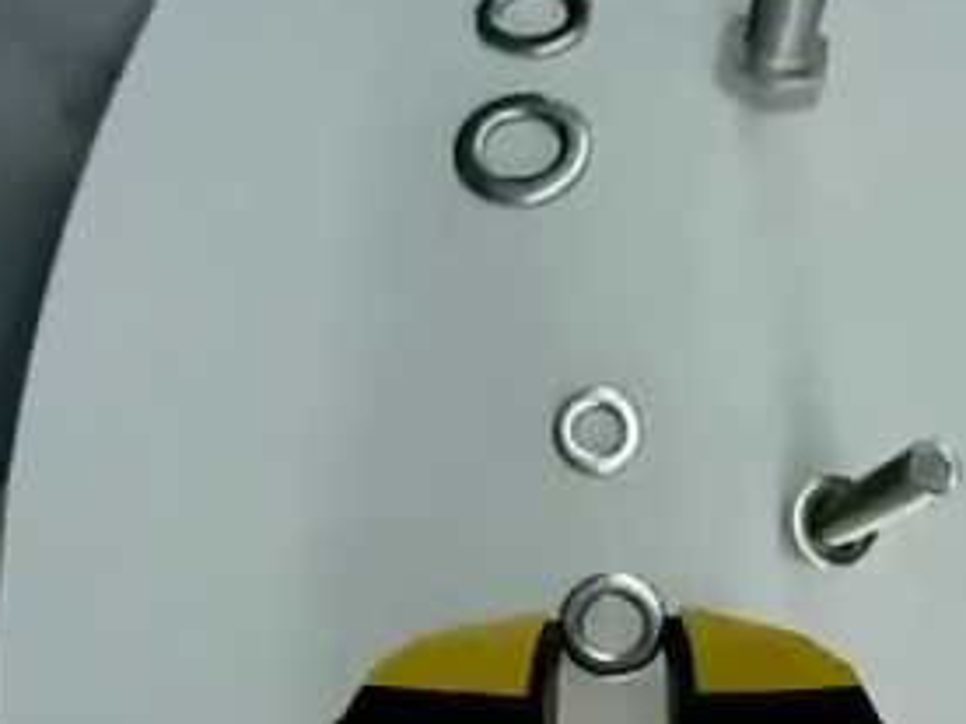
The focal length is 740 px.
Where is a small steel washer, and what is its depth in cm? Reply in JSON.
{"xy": [516, 110], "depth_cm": 20.0}
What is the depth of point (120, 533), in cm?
15.1
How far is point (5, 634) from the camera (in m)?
0.137
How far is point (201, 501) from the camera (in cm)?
15.6
